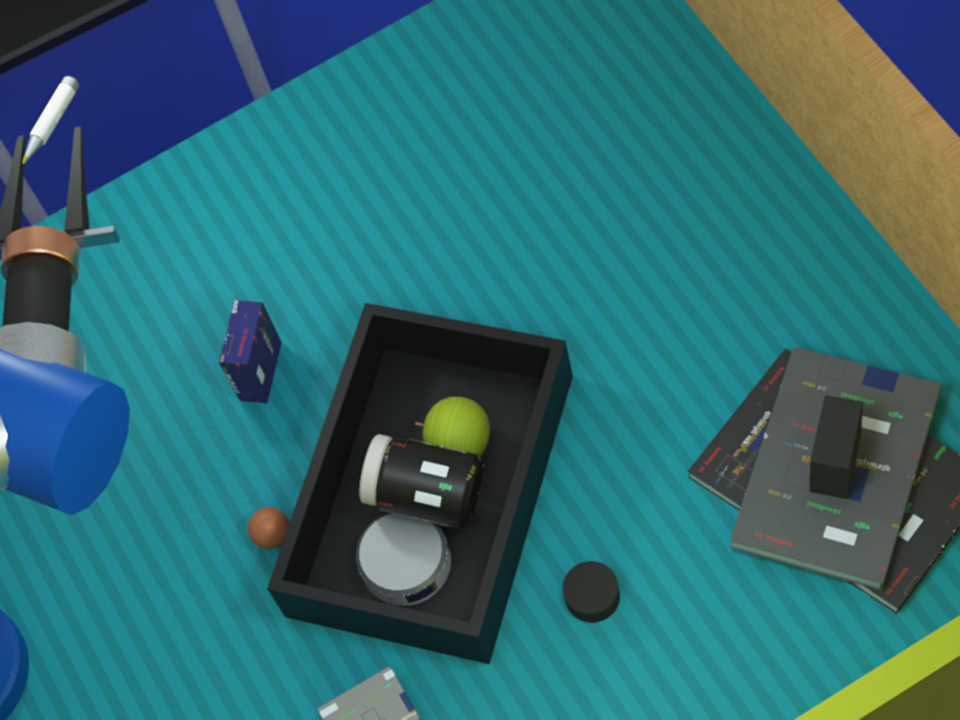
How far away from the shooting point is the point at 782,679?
1.822 metres

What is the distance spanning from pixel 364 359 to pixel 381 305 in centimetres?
10.4

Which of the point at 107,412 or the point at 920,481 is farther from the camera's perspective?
the point at 920,481

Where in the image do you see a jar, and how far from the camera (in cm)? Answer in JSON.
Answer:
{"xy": [421, 480], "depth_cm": 185.3}

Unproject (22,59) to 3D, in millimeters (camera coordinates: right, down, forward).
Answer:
(-610, -401, 2736)

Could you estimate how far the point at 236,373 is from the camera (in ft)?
6.453

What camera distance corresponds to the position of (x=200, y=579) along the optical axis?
194.3 centimetres

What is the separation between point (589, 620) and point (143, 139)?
62.27 inches

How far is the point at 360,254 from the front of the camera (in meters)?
2.084

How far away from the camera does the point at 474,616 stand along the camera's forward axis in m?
1.809

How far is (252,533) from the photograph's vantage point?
1.923 metres

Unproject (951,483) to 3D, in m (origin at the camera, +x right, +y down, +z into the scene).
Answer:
(0.430, 0.113, 1.870)

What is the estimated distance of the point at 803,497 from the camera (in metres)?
1.863

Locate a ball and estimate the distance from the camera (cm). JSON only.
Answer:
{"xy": [268, 527], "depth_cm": 191.6}

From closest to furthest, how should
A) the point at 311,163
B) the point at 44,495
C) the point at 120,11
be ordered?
1. the point at 44,495
2. the point at 311,163
3. the point at 120,11

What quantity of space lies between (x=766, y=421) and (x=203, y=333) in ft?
1.877

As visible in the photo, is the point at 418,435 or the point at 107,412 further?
the point at 418,435

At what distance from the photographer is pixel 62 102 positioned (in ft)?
5.894

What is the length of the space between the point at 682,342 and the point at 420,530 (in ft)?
1.051
